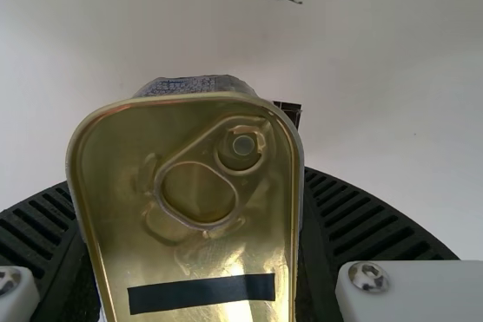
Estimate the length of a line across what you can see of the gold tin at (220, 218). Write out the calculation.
Actual span ≈ 5.3 cm
Edges: (78, 218), (298, 218)
Span in pixels = 298 - 78 = 220 px
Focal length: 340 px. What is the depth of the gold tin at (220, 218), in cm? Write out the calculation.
Distance = focal length × actual span / span in pixels = 340 × 5.3 / 220 = 8.2 cm
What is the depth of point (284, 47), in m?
0.187
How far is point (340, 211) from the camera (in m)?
0.088
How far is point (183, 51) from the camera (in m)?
0.194
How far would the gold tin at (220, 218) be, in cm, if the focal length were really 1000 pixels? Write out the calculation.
Distance = focal length × actual span / span in pixels = 1000 × 5.3 / 220 = 24.1 cm
